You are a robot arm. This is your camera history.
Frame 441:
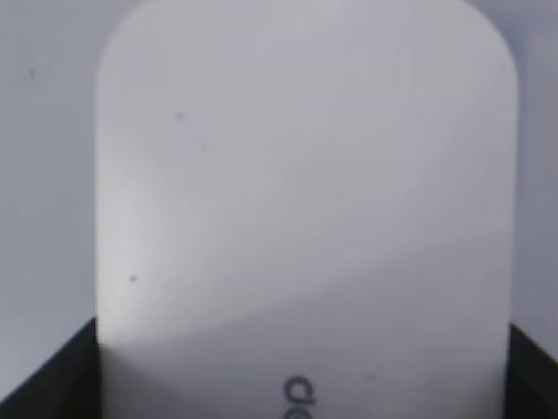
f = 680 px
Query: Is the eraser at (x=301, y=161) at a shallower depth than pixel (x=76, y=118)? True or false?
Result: True.
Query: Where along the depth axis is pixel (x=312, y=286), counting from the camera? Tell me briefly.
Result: Close to 95 mm.
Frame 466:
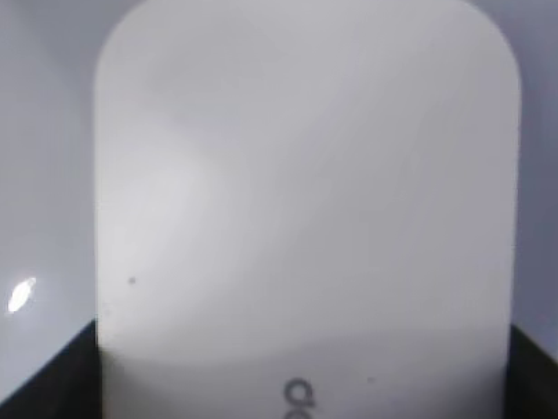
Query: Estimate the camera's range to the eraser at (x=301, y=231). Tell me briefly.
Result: Depth: 94 mm.
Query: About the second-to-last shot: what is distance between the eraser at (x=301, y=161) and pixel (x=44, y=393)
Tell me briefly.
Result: Best guess: 46 mm.
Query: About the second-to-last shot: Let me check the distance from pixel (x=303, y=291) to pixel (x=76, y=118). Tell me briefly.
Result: Approximately 62 mm.
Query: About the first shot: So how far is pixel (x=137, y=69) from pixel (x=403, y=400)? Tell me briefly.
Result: Roughly 59 mm.
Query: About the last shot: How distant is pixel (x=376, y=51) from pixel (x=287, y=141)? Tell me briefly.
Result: About 17 mm.
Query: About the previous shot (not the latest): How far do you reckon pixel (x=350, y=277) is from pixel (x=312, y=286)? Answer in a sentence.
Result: My estimate is 5 mm.
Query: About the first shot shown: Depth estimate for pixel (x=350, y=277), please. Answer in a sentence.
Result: I'd estimate 95 mm.
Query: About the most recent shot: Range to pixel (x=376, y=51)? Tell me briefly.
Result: 92 mm.
